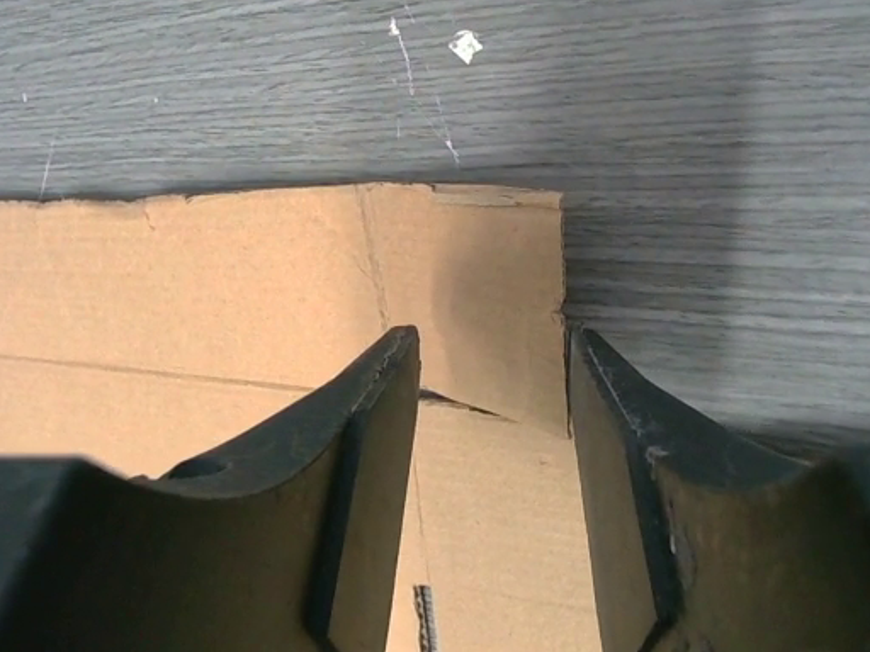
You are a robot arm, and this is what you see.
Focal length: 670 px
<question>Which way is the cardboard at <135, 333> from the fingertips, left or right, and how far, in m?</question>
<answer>0.117 meters to the left</answer>
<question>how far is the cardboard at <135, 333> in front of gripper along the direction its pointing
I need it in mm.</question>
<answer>39 millimeters</answer>
